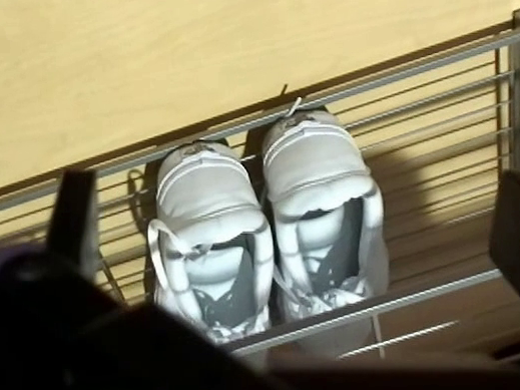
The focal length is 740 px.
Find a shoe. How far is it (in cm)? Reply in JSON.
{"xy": [210, 241], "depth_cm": 55.1}
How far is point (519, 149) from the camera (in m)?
0.666
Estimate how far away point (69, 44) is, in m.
0.567
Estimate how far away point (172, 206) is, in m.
0.575
